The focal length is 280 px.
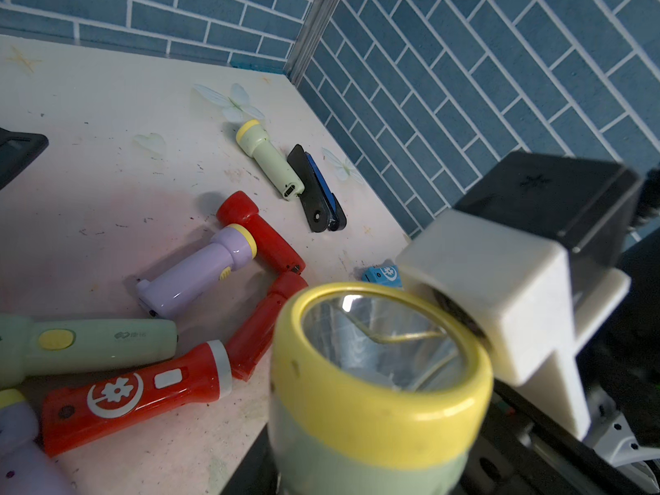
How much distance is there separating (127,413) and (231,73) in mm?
547

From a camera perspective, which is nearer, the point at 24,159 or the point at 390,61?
the point at 24,159

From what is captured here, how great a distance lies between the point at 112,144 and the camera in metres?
0.33

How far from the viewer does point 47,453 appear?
17.4 centimetres

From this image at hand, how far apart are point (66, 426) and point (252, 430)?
13.7 cm

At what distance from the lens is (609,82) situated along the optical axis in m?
0.41

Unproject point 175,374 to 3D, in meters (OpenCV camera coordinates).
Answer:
(-0.120, 0.093, 0.217)

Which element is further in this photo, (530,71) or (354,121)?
(354,121)

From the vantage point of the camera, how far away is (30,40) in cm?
34.6

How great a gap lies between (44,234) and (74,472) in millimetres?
183

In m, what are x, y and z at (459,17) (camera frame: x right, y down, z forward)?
(0.228, -0.375, 0.500)

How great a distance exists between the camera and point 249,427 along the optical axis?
258 millimetres

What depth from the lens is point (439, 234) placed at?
7.1cm

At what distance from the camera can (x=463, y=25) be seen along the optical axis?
501mm

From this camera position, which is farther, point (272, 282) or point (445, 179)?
point (445, 179)

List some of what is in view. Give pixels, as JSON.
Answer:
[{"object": "pale green flashlight", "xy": [381, 407]}]

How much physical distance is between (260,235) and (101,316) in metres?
0.16

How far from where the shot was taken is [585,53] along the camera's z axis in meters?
0.42
